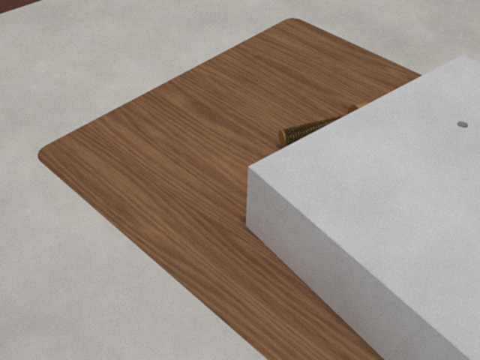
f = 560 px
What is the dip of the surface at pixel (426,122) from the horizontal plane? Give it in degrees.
around 0 degrees

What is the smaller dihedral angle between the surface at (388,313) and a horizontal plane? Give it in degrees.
around 90 degrees

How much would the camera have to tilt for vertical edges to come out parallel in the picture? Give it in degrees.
around 44 degrees

